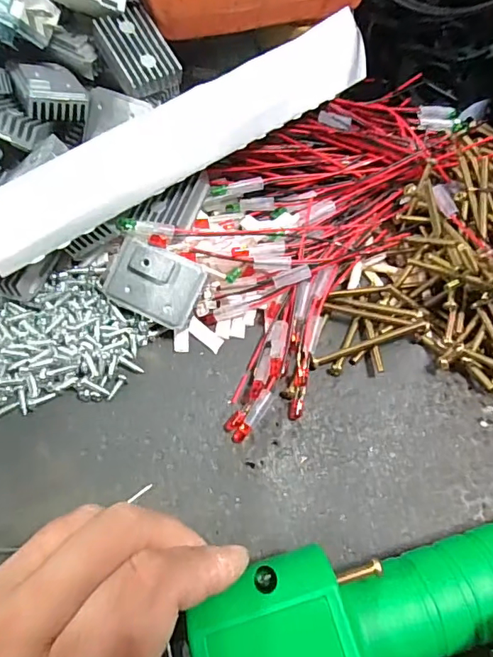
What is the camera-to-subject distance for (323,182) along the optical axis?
0.890ft

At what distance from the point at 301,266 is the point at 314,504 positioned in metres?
0.110

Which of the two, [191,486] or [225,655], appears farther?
[191,486]

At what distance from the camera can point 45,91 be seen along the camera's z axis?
0.246m

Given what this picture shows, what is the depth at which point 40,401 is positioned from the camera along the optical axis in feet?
0.742

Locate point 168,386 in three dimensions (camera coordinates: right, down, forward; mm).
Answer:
(-37, 28, 235)

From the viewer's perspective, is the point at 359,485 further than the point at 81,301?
No

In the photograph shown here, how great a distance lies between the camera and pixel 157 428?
0.228m

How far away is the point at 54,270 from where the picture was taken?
246 millimetres

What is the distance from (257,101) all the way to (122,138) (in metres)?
0.073

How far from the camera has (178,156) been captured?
0.235 meters

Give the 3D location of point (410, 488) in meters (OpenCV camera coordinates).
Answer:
(0.072, 0.070, 0.217)

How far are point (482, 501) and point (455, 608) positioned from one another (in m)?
0.061

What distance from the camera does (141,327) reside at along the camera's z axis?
9.48 inches

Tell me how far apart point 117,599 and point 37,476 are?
0.317 feet

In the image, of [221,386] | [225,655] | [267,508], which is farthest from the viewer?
[221,386]

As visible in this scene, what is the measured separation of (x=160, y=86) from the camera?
26.4 cm

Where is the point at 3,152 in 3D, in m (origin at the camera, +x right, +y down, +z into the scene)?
(-0.124, -0.090, 0.246)

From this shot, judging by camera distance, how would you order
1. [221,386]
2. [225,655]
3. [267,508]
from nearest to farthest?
[225,655] < [267,508] < [221,386]

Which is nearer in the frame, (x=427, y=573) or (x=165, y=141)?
(x=427, y=573)

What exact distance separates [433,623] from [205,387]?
12.9 cm

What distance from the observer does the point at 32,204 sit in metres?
0.208

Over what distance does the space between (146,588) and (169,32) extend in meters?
0.270
